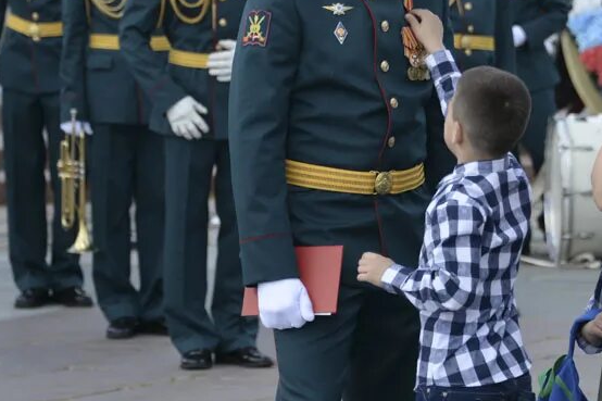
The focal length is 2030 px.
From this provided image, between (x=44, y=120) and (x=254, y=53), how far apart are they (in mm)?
6438

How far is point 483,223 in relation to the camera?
4.54 metres

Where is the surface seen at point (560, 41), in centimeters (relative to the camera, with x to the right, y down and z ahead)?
(183, -112, 1429)

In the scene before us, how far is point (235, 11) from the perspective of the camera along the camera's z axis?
28.7ft

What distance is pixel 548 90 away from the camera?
1202cm

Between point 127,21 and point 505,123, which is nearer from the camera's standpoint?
point 505,123

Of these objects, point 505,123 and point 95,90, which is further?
point 95,90

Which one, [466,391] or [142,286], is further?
[142,286]

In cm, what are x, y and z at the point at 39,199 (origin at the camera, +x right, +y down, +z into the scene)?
(-140, -1, 1092)

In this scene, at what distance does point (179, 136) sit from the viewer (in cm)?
862

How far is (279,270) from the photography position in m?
4.65

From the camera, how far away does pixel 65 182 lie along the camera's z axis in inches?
404

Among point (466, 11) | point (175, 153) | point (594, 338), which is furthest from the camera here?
point (466, 11)

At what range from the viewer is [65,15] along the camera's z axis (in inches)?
394

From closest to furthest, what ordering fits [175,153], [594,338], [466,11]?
[594,338] < [175,153] < [466,11]

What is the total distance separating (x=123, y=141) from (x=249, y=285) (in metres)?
5.17

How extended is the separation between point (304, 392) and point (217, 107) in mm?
4157

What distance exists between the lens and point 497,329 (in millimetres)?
4616

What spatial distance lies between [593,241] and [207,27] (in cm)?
335

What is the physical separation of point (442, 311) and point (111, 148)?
17.7ft

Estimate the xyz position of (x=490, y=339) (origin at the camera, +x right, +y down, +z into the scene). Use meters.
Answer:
(0.43, 0.32, 4.61)

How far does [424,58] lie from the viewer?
492cm

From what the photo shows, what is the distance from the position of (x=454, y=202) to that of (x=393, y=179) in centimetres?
34
